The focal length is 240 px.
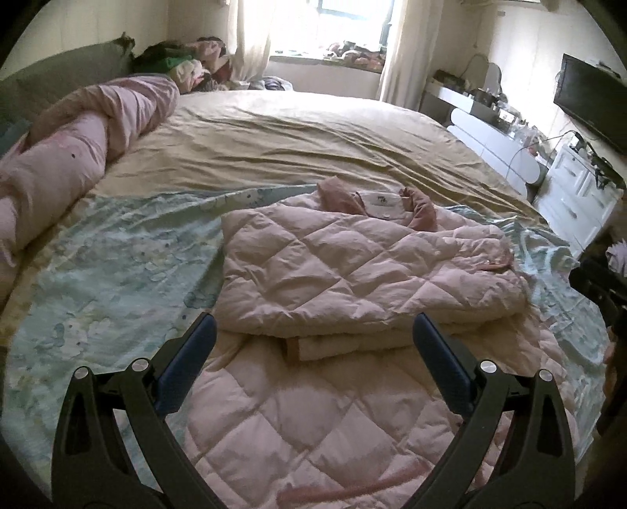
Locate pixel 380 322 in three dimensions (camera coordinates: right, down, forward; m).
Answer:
(0.068, 0.073, 0.229)

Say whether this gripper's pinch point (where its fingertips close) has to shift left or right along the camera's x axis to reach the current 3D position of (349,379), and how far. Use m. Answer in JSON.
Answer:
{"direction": "right", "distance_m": 0.037}

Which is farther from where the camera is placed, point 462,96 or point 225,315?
point 462,96

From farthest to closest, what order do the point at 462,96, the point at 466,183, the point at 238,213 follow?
the point at 462,96, the point at 466,183, the point at 238,213

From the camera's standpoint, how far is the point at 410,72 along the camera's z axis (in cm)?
191.4

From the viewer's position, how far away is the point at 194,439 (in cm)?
14.7

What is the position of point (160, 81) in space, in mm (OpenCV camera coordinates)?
(-609, -672, 642)

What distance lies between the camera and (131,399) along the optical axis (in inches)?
1.84

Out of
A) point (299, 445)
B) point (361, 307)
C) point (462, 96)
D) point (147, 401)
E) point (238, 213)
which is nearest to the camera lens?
point (147, 401)

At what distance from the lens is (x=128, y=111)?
50.2 cm

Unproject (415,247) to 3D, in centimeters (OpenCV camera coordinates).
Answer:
(13.7, -0.3, 30.5)

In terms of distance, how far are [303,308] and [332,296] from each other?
0.104 ft

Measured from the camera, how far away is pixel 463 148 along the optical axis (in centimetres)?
91.8

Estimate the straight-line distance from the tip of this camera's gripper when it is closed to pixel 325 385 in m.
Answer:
0.130

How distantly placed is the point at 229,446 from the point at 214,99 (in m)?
1.438

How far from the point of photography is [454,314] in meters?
0.243

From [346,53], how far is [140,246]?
8.812ft

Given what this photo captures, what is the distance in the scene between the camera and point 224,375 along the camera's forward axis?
0.203 m

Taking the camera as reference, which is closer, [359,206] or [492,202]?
[359,206]

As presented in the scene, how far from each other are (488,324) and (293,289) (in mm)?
286

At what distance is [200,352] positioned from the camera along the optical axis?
0.289 feet

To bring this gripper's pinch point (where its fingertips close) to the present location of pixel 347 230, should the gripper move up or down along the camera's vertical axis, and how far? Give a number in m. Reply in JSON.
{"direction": "up", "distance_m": 0.060}

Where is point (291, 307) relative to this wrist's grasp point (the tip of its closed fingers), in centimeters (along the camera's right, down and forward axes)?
(-2.1, 2.3, 10.6)

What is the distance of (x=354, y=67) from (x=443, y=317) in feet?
8.889

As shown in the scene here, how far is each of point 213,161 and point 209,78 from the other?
1.473m

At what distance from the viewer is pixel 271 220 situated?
0.318 metres

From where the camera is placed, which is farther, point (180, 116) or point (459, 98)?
point (459, 98)
